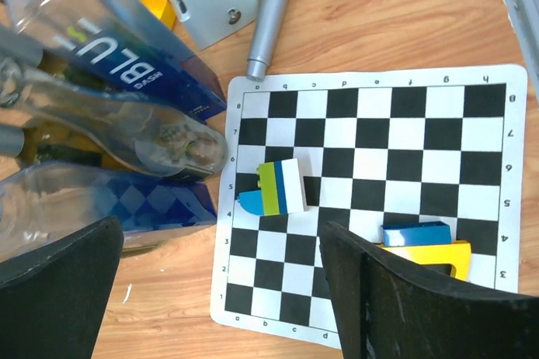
the yellow block seen at (452, 253) left-right relation to gripper: Right
the bottle seen at (147, 135) distance from viewpoint: 30.4 cm
L/R of the bottle seen at (147, 135) w.r.t. gripper: Left
sensor-to-yellow block seen at (452, 253) distance: 33.5 cm
